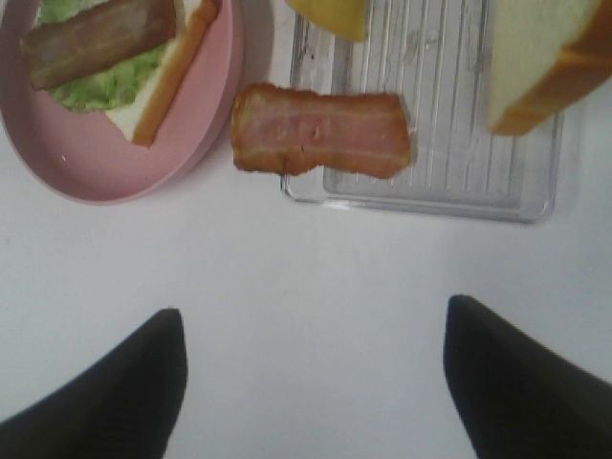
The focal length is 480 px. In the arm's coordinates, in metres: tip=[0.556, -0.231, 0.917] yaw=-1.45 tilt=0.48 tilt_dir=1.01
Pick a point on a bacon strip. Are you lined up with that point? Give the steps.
Bacon strip: at (288, 131)
Spot straight below the gripper: (409, 247)
Offset right in the picture ≈ -0.053 m
Offset up in the picture ≈ 0.063 m
Picture right, in the arm's axes = (cos(yaw), sin(yaw)) = (cos(-1.45), sin(-1.45)) = (0.121, -0.993)
Picture up, in the arm's axes = (-sin(yaw), cos(yaw)) = (0.993, 0.121)
Move = offset right × picture right + offset up × picture up = -0.053 × (0.121, -0.993) + 0.063 × (0.993, 0.121) = (0.056, 0.060) m
New position = tip + move = (0.556, -0.231) + (0.056, 0.060) = (0.612, -0.171) m
Length of the move = √(0.056² + 0.060²) = 0.082 m
Lined up (within 0.02 m)? 0.082 ≥ 0.02, so no
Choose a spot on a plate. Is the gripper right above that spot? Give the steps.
Plate: at (77, 152)
Spot straight below the gripper: (409, 247)
Offset right in the picture ≈ -0.248 m
Offset up in the picture ≈ 0.057 m
Picture right, in the arm's axes = (cos(yaw), sin(yaw)) = (cos(-1.45), sin(-1.45)) = (0.121, -0.993)
Picture up, in the arm's axes = (-sin(yaw), cos(yaw)) = (0.993, 0.121)
Move = offset right × picture right + offset up × picture up = -0.248 × (0.121, -0.993) + 0.057 × (0.993, 0.121) = (0.027, 0.253) m
New position = tip + move = (0.556, -0.231) + (0.027, 0.253) = (0.583, 0.022) m
Length of the move = √(0.027² + 0.253²) = 0.254 m
Lined up (within 0.02 m)? 0.254 ≥ 0.02, so no
